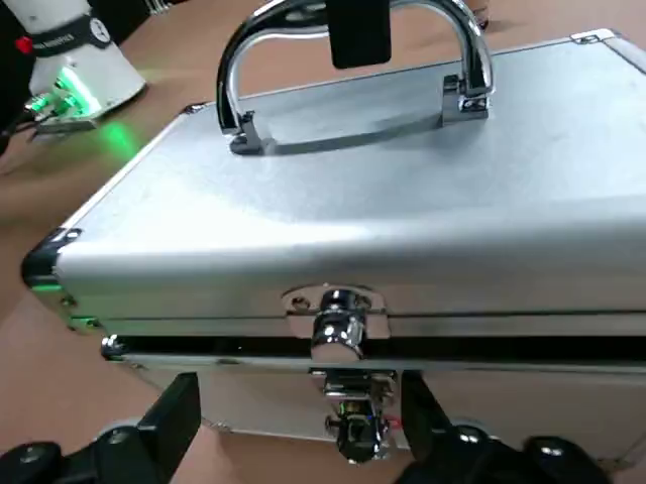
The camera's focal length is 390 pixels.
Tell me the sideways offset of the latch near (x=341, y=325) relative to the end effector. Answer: right: 14 mm
